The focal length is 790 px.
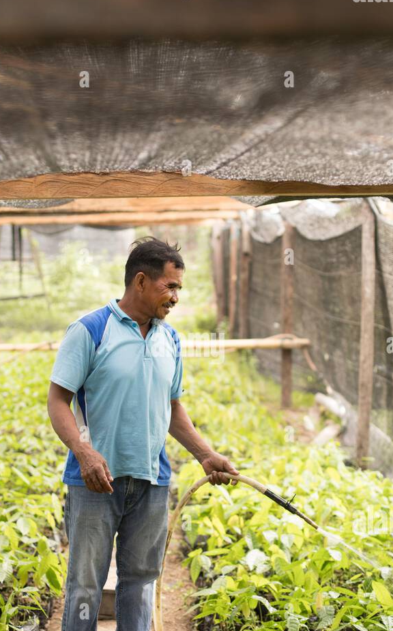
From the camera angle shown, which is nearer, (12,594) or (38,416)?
(12,594)

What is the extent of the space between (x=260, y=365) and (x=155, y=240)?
8.22 m

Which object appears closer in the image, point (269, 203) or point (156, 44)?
point (156, 44)

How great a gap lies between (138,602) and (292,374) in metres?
6.26

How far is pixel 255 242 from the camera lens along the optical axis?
11.6 metres

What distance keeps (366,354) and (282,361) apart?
2436mm

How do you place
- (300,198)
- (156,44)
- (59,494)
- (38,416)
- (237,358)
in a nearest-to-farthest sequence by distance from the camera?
(156,44) → (300,198) → (59,494) → (38,416) → (237,358)

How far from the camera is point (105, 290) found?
1977 centimetres

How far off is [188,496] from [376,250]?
11.0 feet

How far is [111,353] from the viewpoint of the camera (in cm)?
296

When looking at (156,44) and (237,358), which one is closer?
(156,44)

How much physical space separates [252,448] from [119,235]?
17.5 meters

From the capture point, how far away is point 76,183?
297 cm

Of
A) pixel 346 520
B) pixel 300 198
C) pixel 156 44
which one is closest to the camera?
pixel 156 44

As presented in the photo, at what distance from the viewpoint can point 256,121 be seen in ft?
8.20

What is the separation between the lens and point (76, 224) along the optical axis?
10099 millimetres

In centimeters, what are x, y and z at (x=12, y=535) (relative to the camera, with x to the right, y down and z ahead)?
(-83, 100, 348)

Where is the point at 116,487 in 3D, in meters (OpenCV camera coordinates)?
(-0.31, 0.67, 3.01)

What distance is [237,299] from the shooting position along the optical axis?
12394mm

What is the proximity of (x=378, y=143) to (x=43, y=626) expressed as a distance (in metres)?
2.70

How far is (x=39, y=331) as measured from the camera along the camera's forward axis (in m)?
16.6

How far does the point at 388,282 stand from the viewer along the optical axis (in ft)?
19.1

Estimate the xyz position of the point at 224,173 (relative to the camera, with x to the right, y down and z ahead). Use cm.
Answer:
(10, -50, 284)
